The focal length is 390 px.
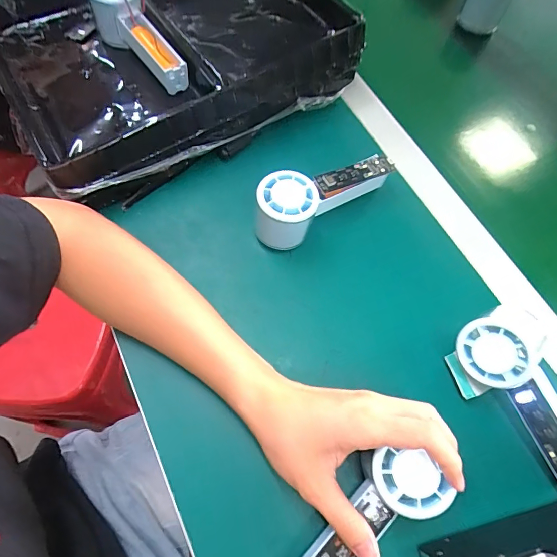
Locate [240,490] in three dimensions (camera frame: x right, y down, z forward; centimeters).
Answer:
(-3.1, 17.6, 32.0)

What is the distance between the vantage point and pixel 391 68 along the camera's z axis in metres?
1.261

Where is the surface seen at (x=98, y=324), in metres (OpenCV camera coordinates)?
(-0.276, 0.070, 0.592)

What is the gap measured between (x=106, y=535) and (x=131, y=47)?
1.773ft

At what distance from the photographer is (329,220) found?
1.337 feet

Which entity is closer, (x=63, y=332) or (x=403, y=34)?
(x=63, y=332)

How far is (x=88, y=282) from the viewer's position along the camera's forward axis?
0.312 m

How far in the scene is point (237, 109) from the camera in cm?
40.9

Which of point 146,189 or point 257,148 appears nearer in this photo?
point 146,189

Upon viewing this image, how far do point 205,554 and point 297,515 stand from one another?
0.079 meters

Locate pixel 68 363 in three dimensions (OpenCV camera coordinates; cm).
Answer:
(-32.7, 13.2, 60.2)

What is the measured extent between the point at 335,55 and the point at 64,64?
310 millimetres

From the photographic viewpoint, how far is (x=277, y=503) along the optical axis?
1.023 ft

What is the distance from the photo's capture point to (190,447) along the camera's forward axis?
336 mm

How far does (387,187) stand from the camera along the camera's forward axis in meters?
0.420

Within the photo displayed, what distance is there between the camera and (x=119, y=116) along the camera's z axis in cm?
41.2

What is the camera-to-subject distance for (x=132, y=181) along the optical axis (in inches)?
15.71

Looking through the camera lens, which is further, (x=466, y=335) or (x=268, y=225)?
(x=268, y=225)

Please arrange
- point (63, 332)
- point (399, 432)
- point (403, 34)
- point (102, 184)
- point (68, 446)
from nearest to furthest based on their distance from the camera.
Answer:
point (399, 432)
point (102, 184)
point (68, 446)
point (63, 332)
point (403, 34)

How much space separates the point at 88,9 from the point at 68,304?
38.2cm

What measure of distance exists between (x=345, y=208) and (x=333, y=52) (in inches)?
7.02

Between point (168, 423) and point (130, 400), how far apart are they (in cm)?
41.6

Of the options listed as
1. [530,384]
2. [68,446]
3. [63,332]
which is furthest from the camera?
[63,332]
